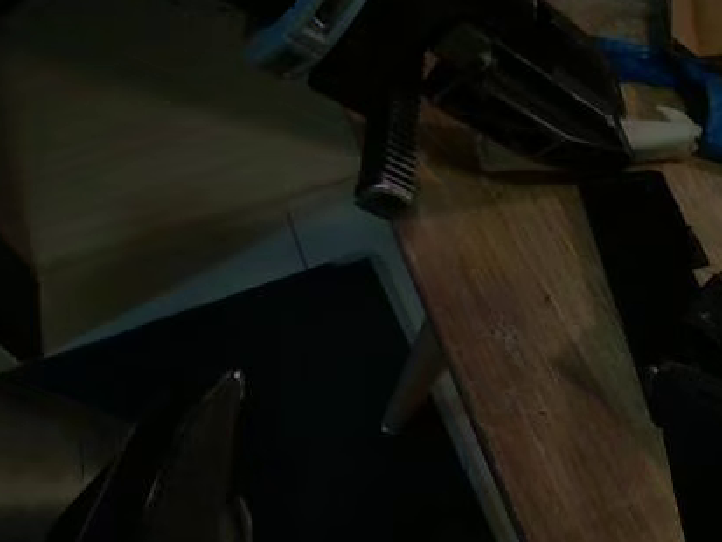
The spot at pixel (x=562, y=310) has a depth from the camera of 22.2 centimetres.
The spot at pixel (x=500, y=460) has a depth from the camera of 19.9 centimetres.
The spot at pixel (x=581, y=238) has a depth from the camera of 23.6 centimetres.
